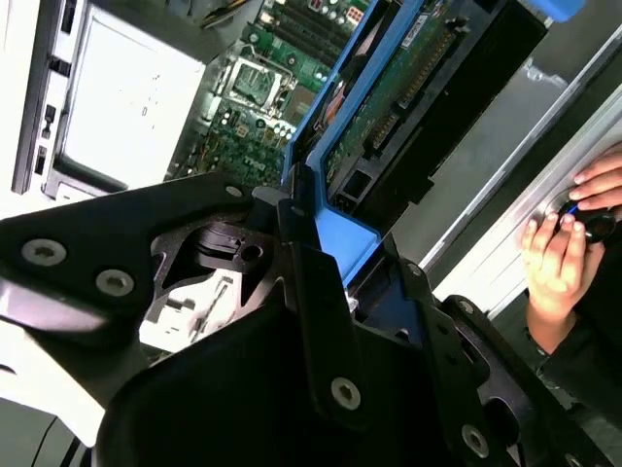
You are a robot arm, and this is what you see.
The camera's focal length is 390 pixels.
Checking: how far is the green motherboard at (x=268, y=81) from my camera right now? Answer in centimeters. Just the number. 40.4
